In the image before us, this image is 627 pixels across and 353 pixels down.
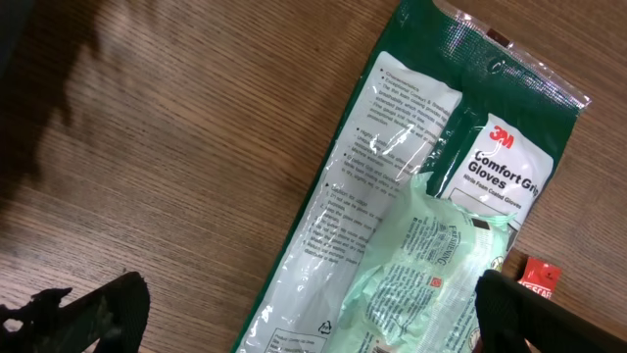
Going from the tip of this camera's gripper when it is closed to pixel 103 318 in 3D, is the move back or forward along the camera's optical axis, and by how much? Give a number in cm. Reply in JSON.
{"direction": "back", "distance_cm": 2.1}

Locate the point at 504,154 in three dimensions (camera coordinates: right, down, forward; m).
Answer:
(0.108, -0.013, 0.180)

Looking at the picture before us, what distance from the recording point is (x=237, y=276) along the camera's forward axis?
0.181 meters

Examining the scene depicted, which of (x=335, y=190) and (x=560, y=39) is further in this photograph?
(x=560, y=39)

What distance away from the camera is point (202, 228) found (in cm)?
17.6

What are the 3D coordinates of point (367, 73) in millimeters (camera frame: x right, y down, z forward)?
(28, -56, 170)

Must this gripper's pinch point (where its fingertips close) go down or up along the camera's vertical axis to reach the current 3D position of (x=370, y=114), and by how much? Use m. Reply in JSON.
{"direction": "up", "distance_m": 0.067}

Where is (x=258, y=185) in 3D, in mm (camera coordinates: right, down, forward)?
(-32, 5, 178)

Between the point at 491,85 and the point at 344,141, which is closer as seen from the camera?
the point at 344,141

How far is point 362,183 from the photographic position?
0.561 ft

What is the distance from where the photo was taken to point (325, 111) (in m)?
0.179

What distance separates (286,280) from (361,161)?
7.4 cm

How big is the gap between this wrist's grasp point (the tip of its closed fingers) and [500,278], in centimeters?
5.2

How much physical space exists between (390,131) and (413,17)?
6.7 centimetres

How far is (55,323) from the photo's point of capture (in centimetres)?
6.4

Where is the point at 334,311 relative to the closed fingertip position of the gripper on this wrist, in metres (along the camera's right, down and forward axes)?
(0.012, 0.040, 0.078)

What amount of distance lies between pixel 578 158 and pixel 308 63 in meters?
0.185

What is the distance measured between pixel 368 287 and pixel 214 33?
0.507 ft

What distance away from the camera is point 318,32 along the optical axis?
17.5 cm

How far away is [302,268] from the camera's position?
0.541 ft

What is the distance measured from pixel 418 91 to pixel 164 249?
16.4 centimetres

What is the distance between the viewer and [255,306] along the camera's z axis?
18.2 centimetres

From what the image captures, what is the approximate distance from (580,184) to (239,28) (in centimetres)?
23.4

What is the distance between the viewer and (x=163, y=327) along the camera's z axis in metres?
0.179
